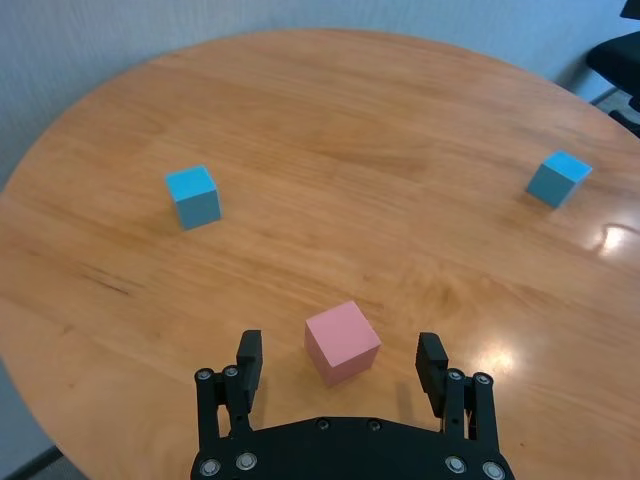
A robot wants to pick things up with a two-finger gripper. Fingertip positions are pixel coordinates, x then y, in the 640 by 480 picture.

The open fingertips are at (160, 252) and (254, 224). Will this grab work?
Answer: No

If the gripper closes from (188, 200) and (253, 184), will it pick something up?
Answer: No

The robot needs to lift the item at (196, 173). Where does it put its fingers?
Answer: [[160, 216], [228, 195]]

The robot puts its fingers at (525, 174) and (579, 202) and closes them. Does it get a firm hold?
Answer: Yes

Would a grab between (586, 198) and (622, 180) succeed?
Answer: No

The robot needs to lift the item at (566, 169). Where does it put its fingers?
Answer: [[527, 167], [583, 208]]

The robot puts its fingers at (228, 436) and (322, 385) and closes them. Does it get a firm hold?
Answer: No

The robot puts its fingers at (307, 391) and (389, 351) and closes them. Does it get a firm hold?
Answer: Yes

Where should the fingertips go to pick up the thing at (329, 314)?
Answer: [[296, 370], [377, 331]]

